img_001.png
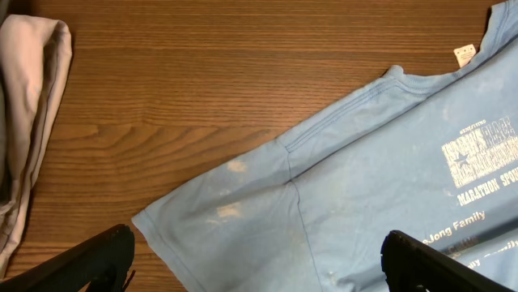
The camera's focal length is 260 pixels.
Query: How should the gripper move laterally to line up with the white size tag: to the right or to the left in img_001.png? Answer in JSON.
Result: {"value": "right"}
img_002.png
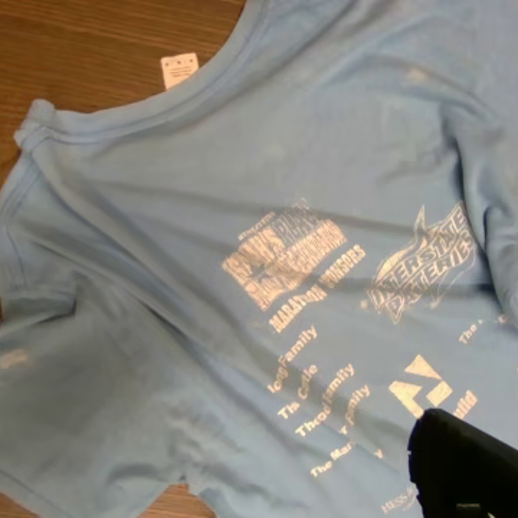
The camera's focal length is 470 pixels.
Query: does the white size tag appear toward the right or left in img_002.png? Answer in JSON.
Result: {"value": "left"}
